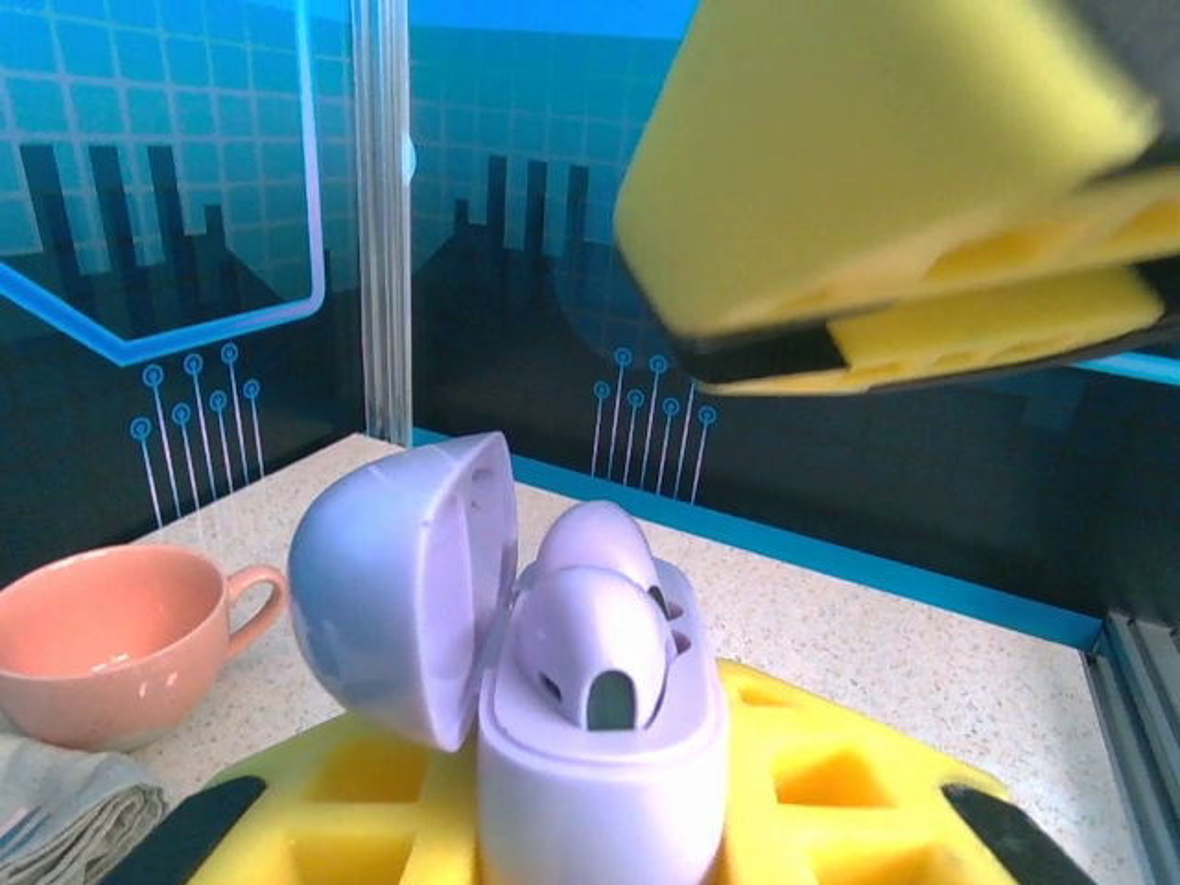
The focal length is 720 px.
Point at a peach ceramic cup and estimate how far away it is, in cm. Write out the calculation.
Pixel: (117, 637)
Opposite edges: (144, 544), (144, 743)
Span in pixels = 743 - 544 = 199 px
Actual span ≈ 11.7 cm
Depth = focal length × actual span / span in pixels = 720 × 11.7 / 199 = 42.3 cm
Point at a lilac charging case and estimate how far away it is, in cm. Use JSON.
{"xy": [424, 635], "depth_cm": 5.1}
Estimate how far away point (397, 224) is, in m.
0.735
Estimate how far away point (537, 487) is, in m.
0.739
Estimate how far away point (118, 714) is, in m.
0.360
